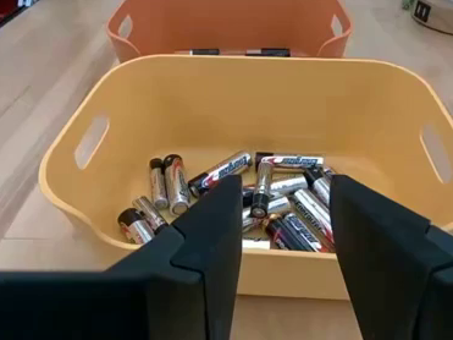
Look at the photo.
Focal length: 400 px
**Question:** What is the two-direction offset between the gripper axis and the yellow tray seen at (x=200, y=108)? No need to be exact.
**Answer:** 5 centimeters to the left, then 4 centimeters down

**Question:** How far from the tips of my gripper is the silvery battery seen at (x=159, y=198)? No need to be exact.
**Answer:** ~17 centimeters

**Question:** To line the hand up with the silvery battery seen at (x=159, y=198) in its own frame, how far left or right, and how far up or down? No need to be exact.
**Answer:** 7 centimeters to the left, then 9 centimeters down

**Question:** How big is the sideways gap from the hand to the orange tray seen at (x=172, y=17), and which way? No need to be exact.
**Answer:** 10 centimeters to the left

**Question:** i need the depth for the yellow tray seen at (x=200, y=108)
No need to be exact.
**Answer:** ~29 centimeters

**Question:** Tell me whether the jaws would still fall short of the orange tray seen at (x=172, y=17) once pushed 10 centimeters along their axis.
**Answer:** yep

